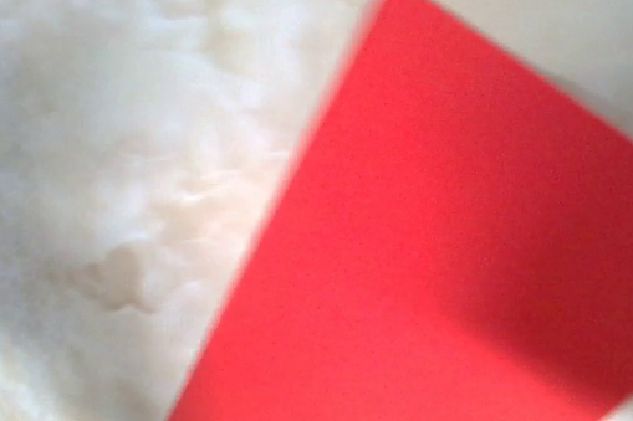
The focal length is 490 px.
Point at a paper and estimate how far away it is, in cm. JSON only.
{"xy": [459, 245], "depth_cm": 11.6}
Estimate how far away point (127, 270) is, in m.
0.191
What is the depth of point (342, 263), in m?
0.135
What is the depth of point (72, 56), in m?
0.184
